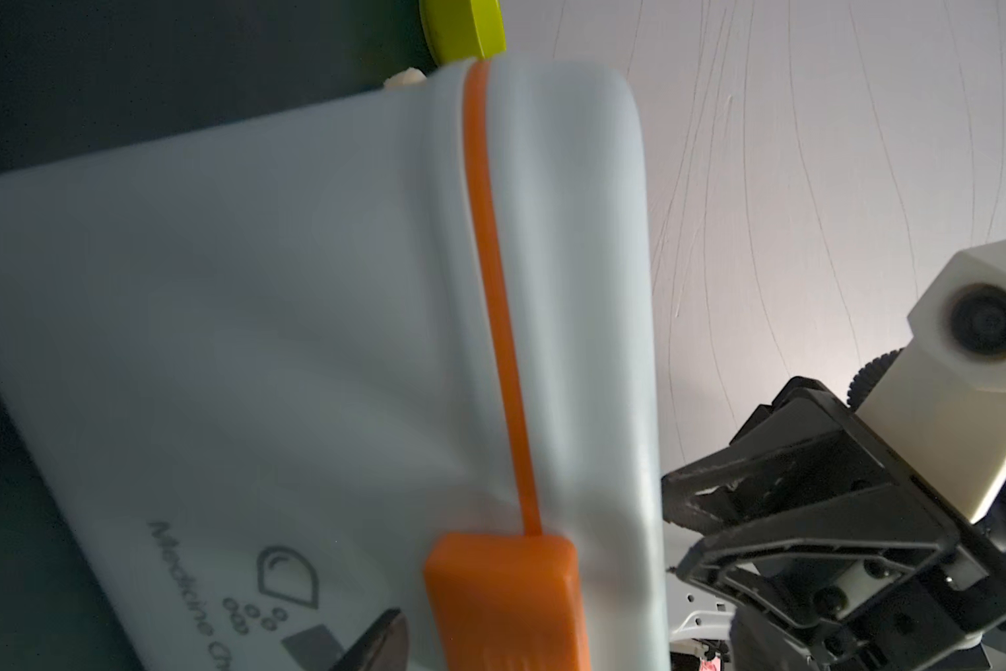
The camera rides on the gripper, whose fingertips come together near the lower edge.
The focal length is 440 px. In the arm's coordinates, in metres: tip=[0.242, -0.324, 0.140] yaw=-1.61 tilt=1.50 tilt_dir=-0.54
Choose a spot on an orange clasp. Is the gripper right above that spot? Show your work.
Orange clasp: pixel (509, 610)
Going straight down, the gripper lands at: (56, 646)
Offset right in the picture ≈ -0.006 m, after correcting for the viewing angle (in raw pixels, the point is right of the landing spot)
Offset up in the picture ≈ 0.005 m
Picture right, in the arm's axes = (cos(yaw), sin(yaw)) = (cos(-1.61), sin(-1.61)) = (-0.039, -0.999)
Picture up, in the arm's axes = (-sin(yaw), cos(yaw)) = (0.999, -0.039)
Move = offset right × picture right + offset up × picture up = -0.006 × (-0.039, -0.999) + 0.005 × (0.999, -0.039) = (0.005, 0.006) m
New position = tip + move = (0.242, -0.324) + (0.005, 0.006) = (0.247, -0.318) m
Length of the move = √(0.005² + 0.006²) = 0.008 m
Lined up (within 0.02 m)? 0.008 < 0.02, so yes
